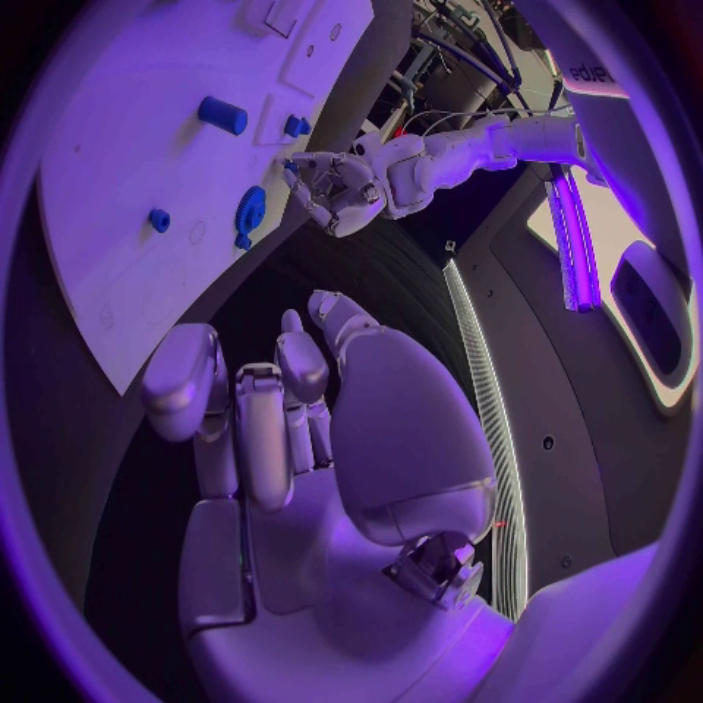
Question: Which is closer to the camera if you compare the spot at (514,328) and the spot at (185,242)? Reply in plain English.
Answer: The spot at (185,242).

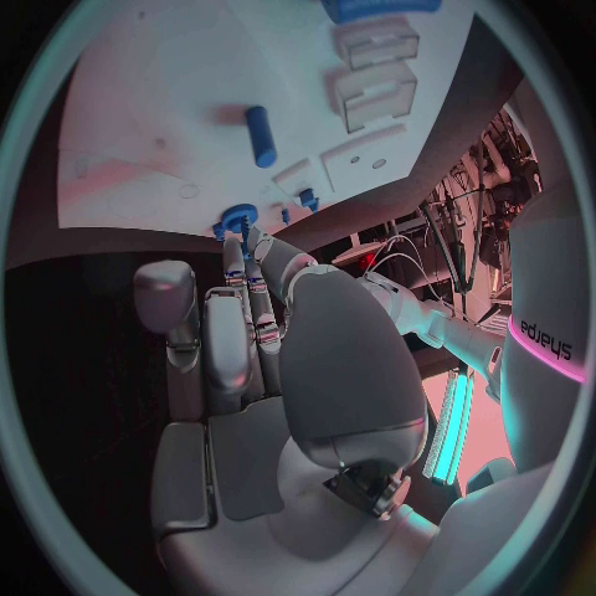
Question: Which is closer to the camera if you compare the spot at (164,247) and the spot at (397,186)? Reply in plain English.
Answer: The spot at (164,247).

